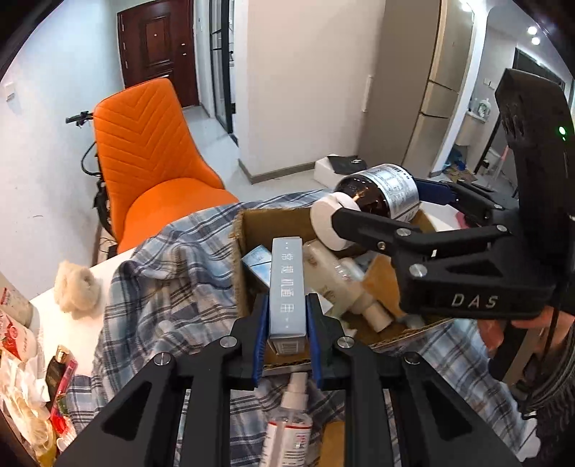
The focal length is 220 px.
Compare the spot at pixel [302, 333] with the open cardboard box near [251, 219]: which one is closer to the camera? Tell me briefly. -> The spot at pixel [302, 333].
What is the depth value of the cream tube near [337, 276]? (in metres) Roughly is fine. Tell me briefly. -> I'd estimate 0.20 m.
Of the blue plaid cloth near [172, 287] and the long pale blue box near [286, 283], which one is farther from the camera? Tell me briefly. -> The blue plaid cloth is the more distant one.
Estimate depth: the spot at pixel [361, 203]. (in metres) Roughly is fine. Tell me briefly. -> It's 0.14 m away.
Can you tell how far the spot at pixel [444, 86] is from the camera? (in metres) Roughly is fine. Tell me briefly. -> About 0.89 m.
Estimate the distance between the camera and the spot at pixel [410, 216]. (in metres) Roughly is fine. Tell me briefly. -> That's 0.16 m.
Range to the spot at pixel [180, 317]? (in metres) Roughly is fine. Tell me briefly. -> 0.21 m from the camera.
So how far away from us is the spot at pixel [242, 402] in this picture? (in metres) Roughly is fine. Tell me briefly. -> I'd say 0.17 m.
